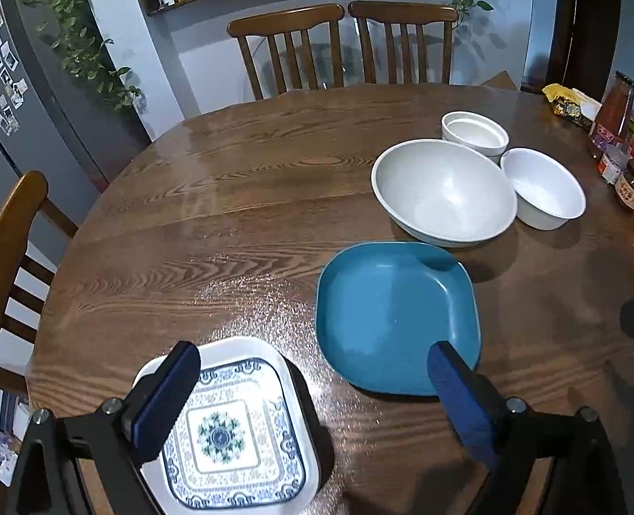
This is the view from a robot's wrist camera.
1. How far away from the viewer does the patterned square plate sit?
About 19.0 cm
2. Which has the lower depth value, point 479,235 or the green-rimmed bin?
This photo doesn't show any green-rimmed bin.
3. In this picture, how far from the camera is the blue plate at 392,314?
About 23.6 cm
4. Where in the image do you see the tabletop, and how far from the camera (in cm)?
229,200, 35.7 cm
